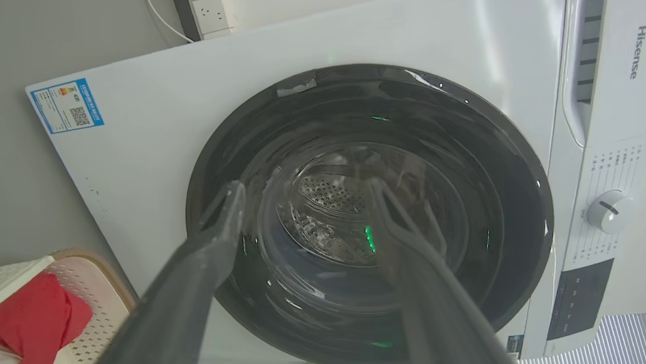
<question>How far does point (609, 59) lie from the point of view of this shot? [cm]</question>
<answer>~34.8 cm</answer>
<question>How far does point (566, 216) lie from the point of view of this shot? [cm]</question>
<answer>~44.7 cm</answer>
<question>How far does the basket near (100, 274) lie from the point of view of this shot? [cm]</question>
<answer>~42.9 cm</answer>
